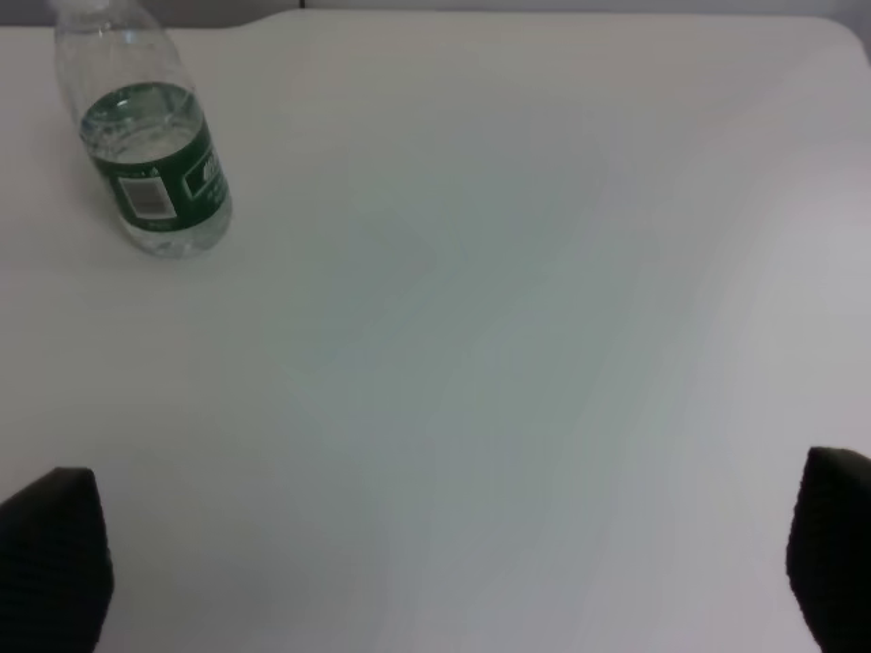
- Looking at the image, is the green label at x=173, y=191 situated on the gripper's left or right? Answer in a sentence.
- In this image, the green label at x=173, y=191 sits on the gripper's left.
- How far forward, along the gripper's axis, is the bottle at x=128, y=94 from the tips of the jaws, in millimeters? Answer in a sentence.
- Measured along the approach axis, the fingertips are short of the bottle at x=128, y=94 by 292 mm.
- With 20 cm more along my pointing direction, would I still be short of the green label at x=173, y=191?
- yes
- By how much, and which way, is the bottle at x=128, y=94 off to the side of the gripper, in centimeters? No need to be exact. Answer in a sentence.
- In the left-right direction, the bottle at x=128, y=94 is displaced from the claw by 13 cm to the left.
